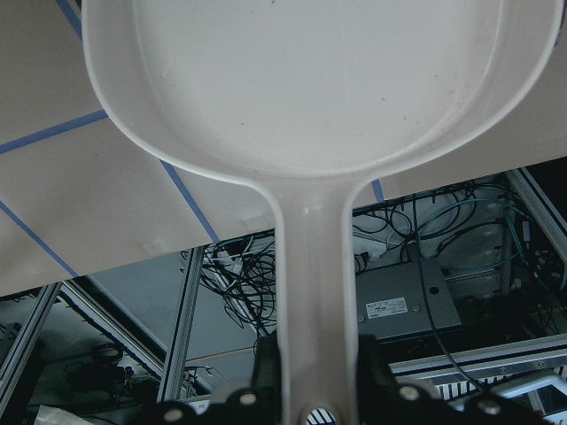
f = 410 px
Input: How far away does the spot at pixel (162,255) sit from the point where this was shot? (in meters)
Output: I'd say 0.638 m.
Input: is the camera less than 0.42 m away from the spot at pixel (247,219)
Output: No.
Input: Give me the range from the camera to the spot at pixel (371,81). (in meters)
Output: Roughly 0.223 m from the viewpoint.
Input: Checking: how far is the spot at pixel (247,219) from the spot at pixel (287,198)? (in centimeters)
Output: It comes to 43.0 cm.
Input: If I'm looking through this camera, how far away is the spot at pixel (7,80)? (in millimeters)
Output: The spot at pixel (7,80) sits about 438 mm away.
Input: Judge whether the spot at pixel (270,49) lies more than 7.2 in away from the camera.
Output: Yes.
